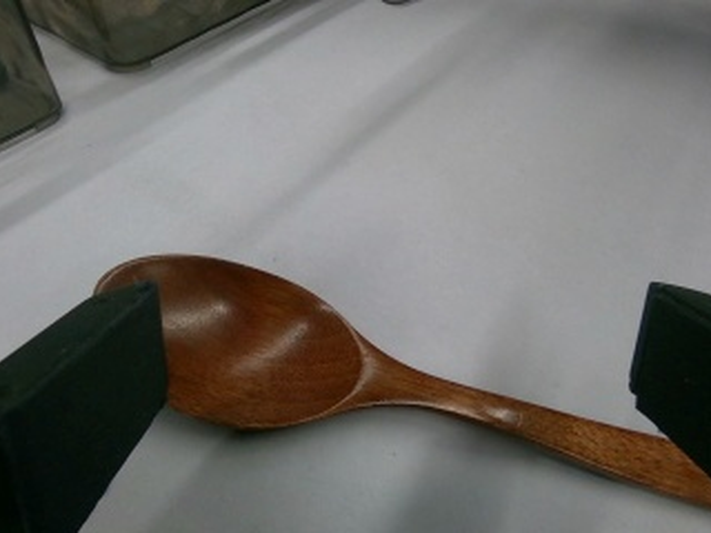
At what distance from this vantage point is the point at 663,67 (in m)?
0.255

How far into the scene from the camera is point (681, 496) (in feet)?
0.383

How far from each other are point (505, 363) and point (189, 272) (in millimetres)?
90

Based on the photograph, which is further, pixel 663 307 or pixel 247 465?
pixel 247 465

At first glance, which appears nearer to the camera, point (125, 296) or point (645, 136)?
point (125, 296)

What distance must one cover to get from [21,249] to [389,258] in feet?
0.359

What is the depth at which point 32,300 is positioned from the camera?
13.0 centimetres

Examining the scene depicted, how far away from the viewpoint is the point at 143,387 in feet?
0.243

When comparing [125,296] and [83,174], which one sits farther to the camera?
[83,174]

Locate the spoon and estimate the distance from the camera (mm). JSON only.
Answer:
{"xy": [265, 343], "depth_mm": 122}

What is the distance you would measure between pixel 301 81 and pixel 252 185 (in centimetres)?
6.6

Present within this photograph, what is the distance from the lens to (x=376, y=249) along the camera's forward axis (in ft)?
0.512

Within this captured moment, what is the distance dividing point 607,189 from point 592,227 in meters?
0.025

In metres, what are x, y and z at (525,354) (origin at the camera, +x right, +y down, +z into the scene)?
(0.049, 0.025, 0.140)

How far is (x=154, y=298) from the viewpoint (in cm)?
7.6

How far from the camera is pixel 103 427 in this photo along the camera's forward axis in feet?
0.212

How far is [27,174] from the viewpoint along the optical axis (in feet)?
0.514

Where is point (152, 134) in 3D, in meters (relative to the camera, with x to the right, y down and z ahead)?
(-0.074, -0.048, 0.175)
